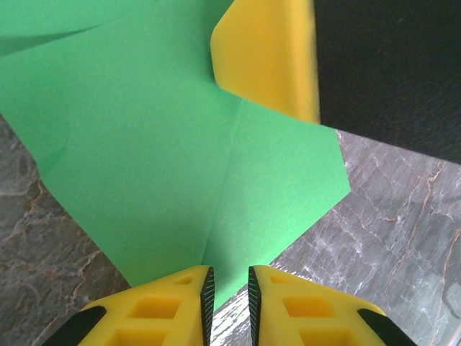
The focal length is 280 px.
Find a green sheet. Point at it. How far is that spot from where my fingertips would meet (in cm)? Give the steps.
Where the fingertips would meet: at (230, 278), depth ≈ 9.4 cm
Green sheet: at (180, 174), depth ≈ 8.5 cm
Forward = object depth - fingertip depth = 8.5 - 9.4 = -0.9 cm
Right of the fingertips ≈ -1.5 cm
Down from the fingertips ≈ -3.4 cm
Distance = √(forward² + right² + down²) = √((-0.9)² + (-1.5)² + (-3.4)²) = 3.8 cm
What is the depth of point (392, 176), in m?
0.146
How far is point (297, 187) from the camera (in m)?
0.111
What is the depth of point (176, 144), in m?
0.083
